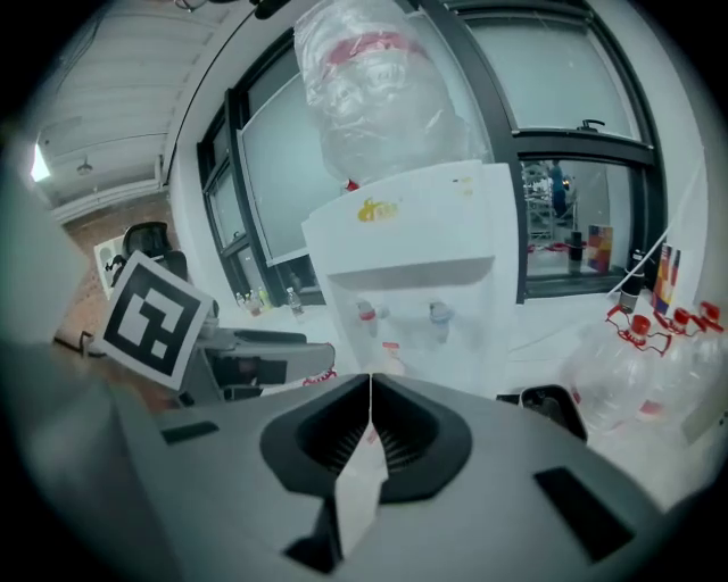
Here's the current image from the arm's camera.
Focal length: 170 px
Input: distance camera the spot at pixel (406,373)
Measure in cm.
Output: 33.0 centimeters
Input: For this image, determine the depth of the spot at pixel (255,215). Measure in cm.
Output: 121.2 centimeters
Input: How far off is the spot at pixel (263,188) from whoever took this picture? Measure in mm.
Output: 1094 millimeters
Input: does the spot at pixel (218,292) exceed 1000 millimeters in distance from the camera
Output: Yes
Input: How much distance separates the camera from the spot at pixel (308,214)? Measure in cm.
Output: 101.4 centimeters
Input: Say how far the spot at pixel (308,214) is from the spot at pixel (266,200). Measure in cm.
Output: 46.6 centimeters
